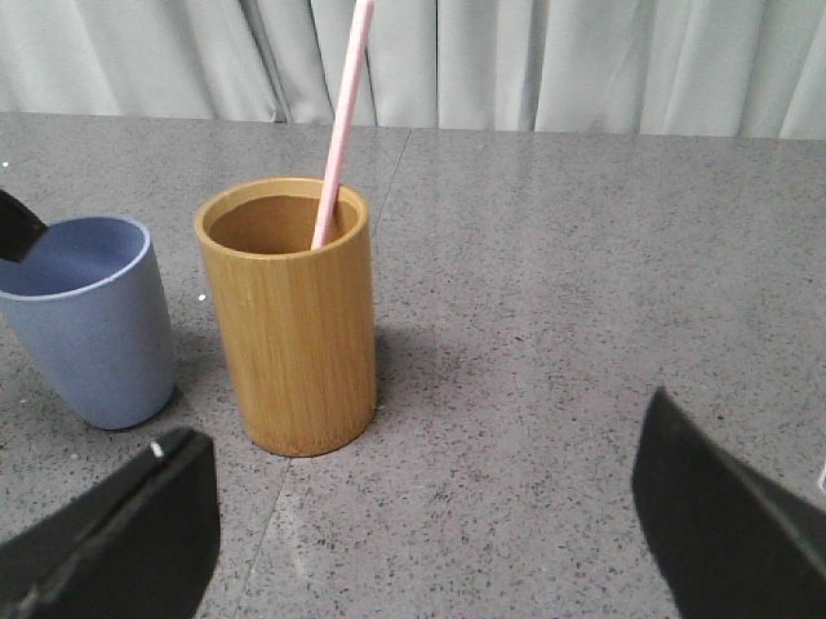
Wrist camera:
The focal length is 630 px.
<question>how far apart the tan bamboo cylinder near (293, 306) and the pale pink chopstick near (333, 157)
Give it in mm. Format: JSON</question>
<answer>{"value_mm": 76}</answer>
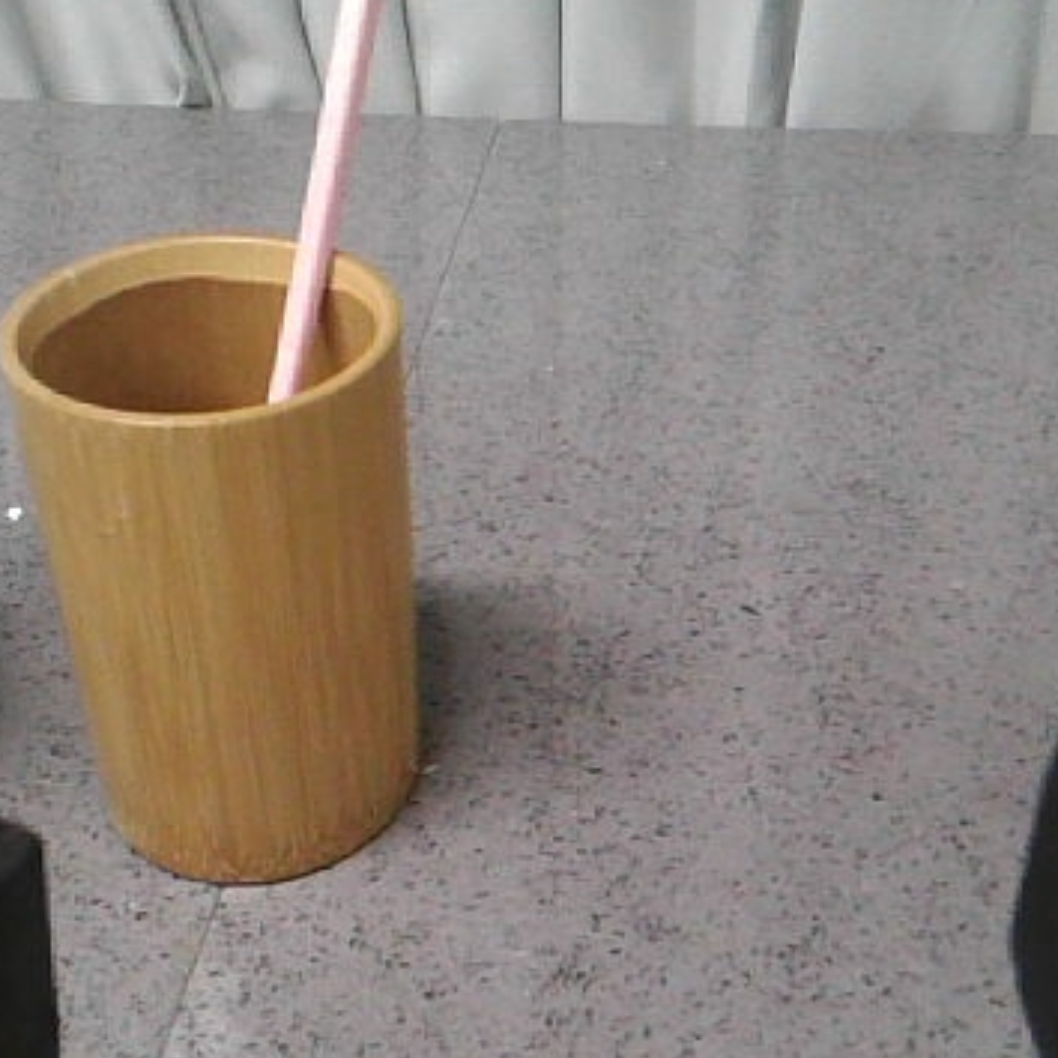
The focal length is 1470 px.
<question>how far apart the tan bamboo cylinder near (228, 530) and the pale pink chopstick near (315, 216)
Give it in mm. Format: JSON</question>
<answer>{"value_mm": 71}</answer>
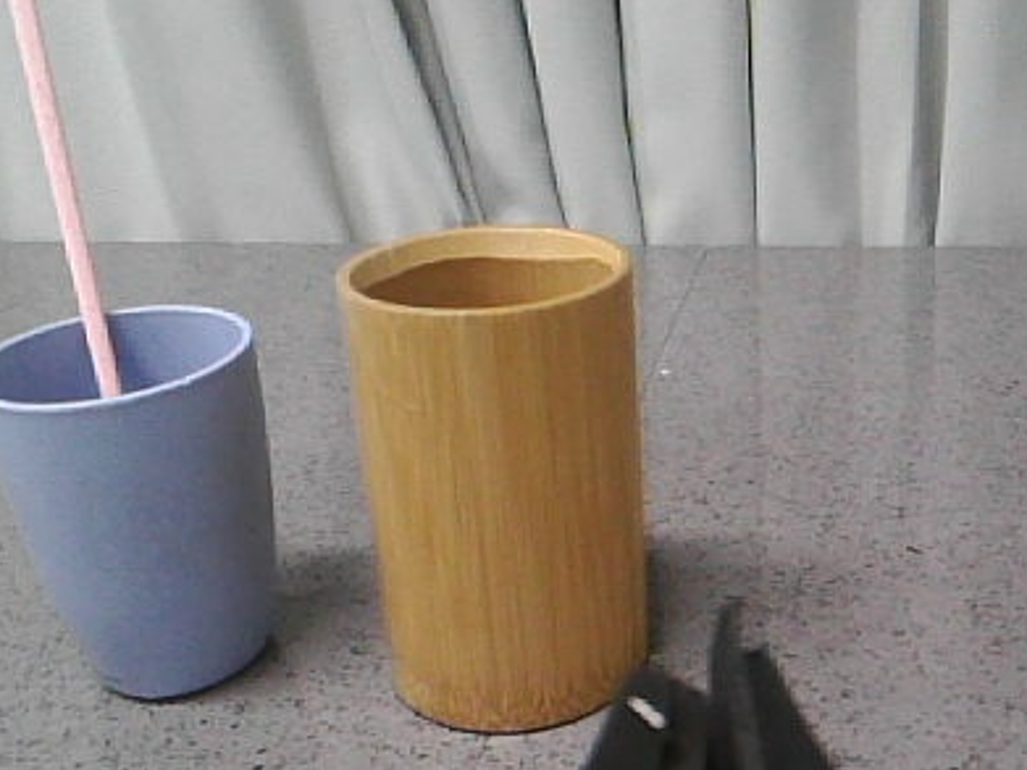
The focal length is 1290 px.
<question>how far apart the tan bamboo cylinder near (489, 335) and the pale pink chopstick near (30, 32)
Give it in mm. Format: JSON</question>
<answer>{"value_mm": 184}</answer>
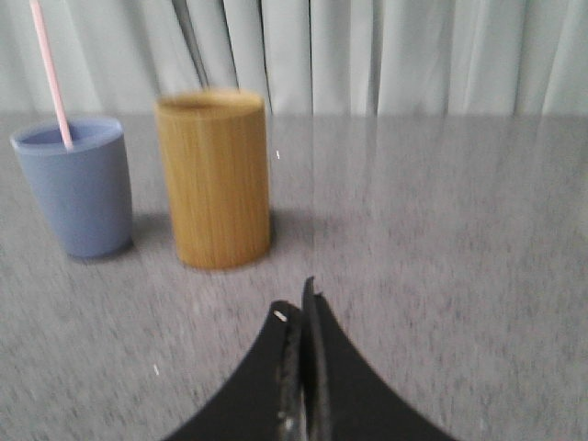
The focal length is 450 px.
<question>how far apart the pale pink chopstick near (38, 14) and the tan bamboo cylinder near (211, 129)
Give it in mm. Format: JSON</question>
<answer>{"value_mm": 182}</answer>
